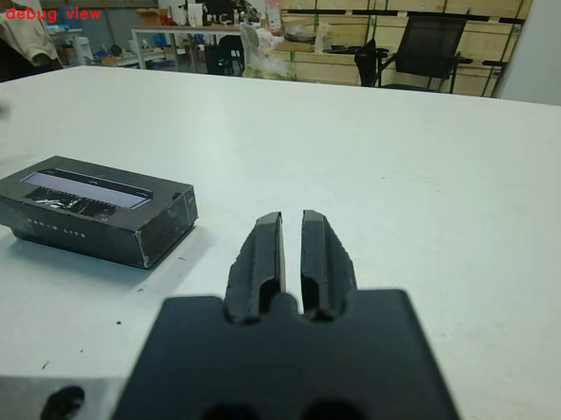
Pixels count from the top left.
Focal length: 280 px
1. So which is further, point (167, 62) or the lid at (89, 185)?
Point (167, 62)
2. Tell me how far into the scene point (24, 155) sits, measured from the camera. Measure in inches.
~12.2 in
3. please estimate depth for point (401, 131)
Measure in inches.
~14.5 in
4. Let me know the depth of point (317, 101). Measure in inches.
~19.7 in
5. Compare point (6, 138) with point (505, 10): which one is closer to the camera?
Point (6, 138)
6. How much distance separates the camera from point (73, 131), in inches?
~14.6 in
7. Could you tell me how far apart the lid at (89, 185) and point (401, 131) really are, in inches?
~13.6 in
